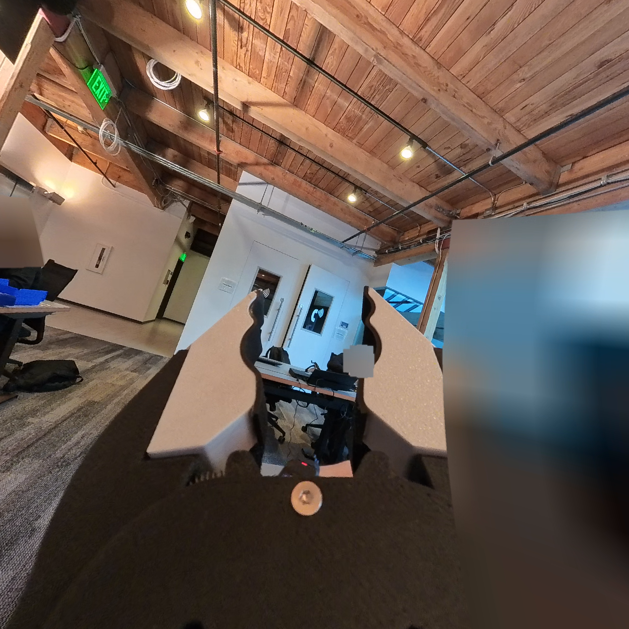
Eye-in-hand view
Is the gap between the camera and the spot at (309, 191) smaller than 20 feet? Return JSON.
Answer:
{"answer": true}
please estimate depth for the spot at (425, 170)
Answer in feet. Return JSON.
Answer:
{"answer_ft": 10.7}
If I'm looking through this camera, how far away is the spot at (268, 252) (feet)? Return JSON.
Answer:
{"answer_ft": 15.9}
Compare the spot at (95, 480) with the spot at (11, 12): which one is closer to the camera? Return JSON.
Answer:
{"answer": "spot at (95, 480)"}
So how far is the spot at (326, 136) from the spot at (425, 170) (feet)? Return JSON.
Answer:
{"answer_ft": 4.2}
